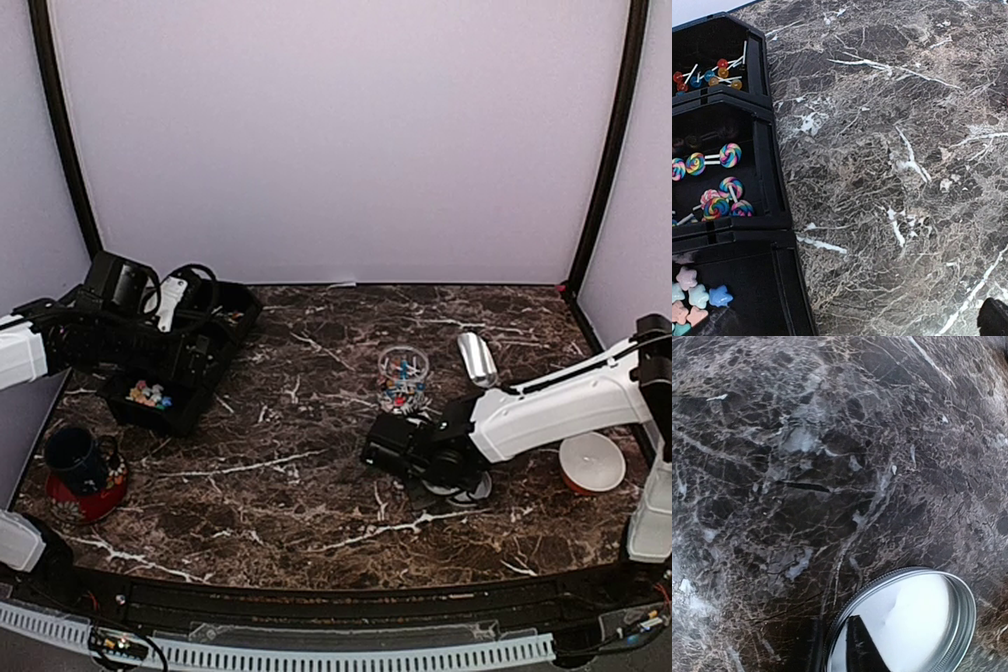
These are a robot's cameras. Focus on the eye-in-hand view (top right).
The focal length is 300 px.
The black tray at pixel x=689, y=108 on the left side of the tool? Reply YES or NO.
YES
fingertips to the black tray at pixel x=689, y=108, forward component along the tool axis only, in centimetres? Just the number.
17
